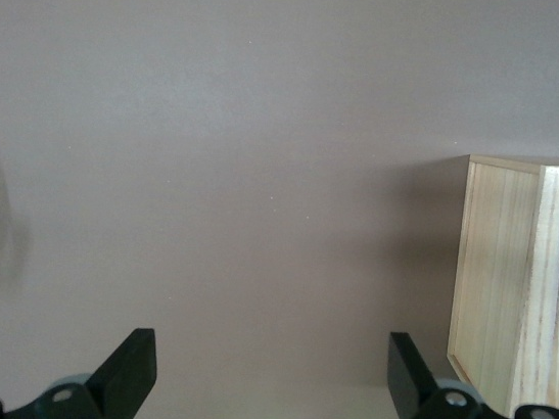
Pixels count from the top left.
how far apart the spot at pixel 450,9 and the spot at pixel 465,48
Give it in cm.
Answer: I get 6.1 cm.
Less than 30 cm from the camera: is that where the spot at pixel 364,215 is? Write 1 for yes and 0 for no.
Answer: 0
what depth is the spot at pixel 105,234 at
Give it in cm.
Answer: Estimated at 68.5 cm.
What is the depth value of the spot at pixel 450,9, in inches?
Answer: About 22.3 in from the camera.
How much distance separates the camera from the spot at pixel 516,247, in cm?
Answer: Close to 44.8 cm.
